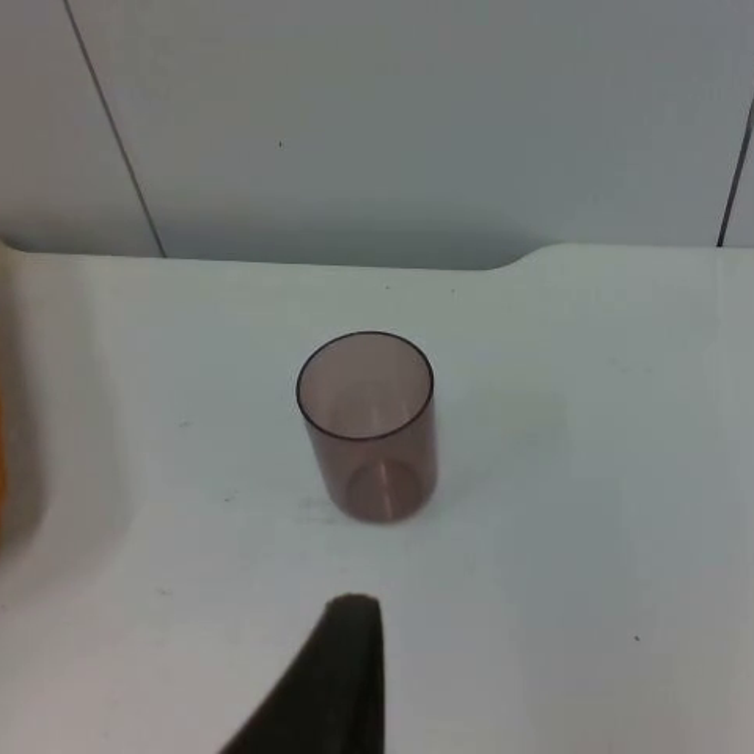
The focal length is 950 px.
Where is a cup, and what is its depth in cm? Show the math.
Pixel: (365, 385)
Edge pixels: (363, 332), (370, 520)
Size in the image = sqrt((370 - 363)^2 + (520 - 332)^2) = 188 px
Physical size: about 10.6 cm
Distance = focal length * physical size / size in the image = 950 * 10.6 / 188 = 53.6 cm
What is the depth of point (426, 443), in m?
0.494
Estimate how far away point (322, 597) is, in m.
0.515
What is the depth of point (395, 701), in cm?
47.7
